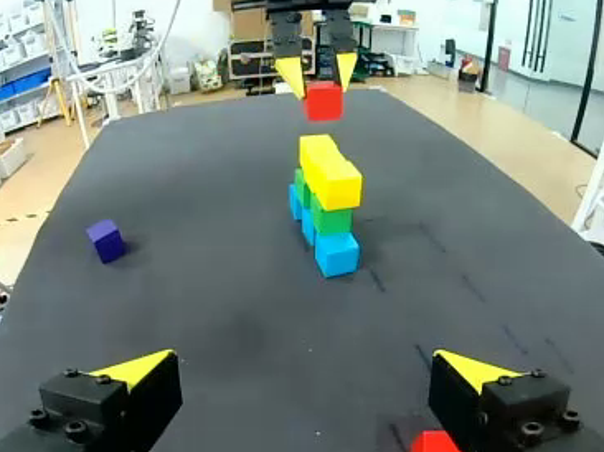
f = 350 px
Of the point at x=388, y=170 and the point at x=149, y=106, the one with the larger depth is the point at x=149, y=106.
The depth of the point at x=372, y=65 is 414.5cm.
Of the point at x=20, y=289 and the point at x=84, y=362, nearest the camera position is the point at x=84, y=362.
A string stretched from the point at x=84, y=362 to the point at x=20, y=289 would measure 15.2cm.
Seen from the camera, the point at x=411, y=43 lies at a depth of 430.7cm.
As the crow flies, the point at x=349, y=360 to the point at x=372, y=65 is 456.8cm.
